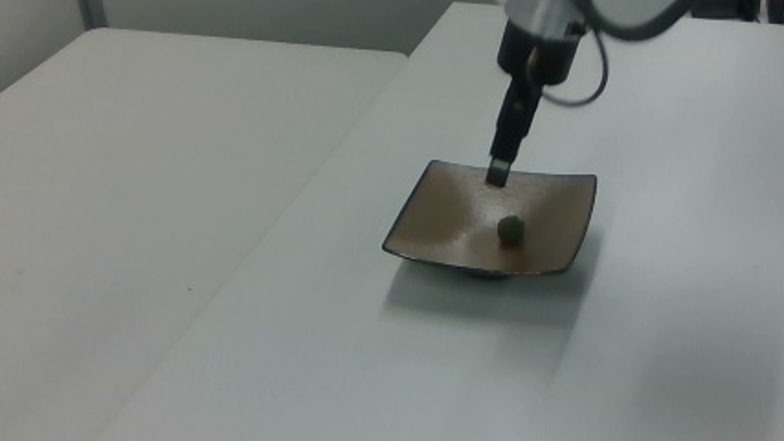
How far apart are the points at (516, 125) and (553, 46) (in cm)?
8.3
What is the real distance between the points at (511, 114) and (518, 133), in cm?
2.0
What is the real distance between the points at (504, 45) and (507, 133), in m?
0.088
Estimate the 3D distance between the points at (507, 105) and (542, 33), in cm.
7.6
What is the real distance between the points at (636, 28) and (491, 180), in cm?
26.3
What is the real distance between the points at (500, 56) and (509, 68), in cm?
2.0
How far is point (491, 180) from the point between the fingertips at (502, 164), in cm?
5.7
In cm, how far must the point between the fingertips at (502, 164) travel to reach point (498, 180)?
5.8
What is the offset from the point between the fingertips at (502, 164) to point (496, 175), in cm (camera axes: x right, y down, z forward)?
-1.1, 1.8, -5.5
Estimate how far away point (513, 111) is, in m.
1.099
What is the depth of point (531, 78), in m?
1.106
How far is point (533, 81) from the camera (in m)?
1.109
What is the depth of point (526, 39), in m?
1.089
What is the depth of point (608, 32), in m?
0.966
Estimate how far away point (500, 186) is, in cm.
117.1
